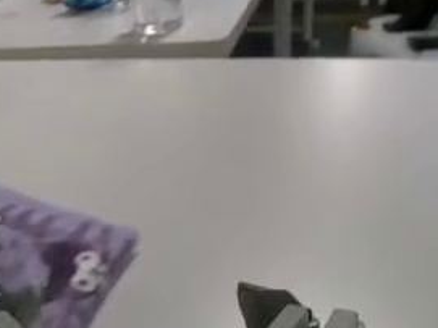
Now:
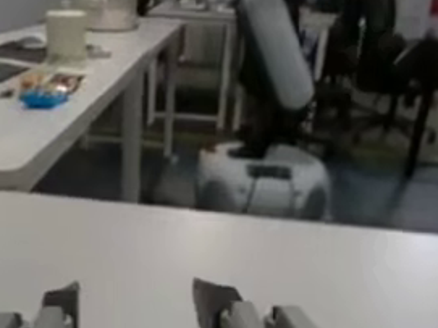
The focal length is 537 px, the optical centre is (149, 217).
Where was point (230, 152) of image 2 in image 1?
[386, 26]
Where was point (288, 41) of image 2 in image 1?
out of view
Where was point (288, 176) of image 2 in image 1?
out of view
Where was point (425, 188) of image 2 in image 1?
out of view
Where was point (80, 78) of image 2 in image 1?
out of view
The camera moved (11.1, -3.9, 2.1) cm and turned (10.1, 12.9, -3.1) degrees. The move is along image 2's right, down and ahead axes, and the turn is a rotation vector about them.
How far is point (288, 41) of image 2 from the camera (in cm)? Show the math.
In image 1: out of view, so can't triangulate
Estimated depth: about 203.5 cm
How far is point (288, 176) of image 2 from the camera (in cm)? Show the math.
In image 1: out of view, so can't triangulate
Estimated depth: about 219.0 cm
